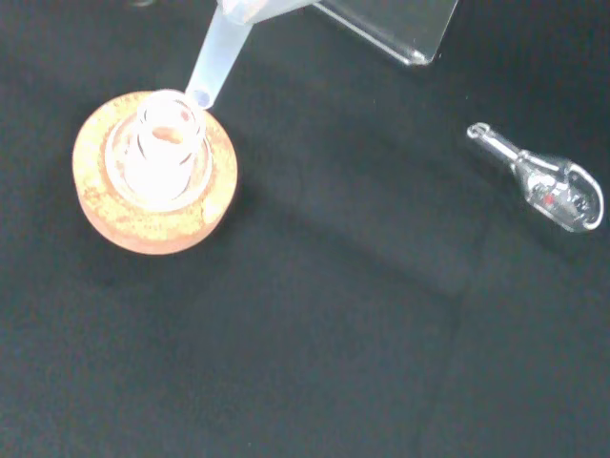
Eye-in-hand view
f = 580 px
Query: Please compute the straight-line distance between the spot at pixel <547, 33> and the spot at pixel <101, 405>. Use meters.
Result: 0.400 meters.
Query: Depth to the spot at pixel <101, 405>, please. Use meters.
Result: 0.283 meters.
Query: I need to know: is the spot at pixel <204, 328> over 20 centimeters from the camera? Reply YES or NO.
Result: YES.
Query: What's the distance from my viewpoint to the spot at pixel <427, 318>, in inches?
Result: 13.9 inches.
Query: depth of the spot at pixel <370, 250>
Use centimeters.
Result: 35.1 centimeters.
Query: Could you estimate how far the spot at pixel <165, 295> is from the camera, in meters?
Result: 0.305 meters.
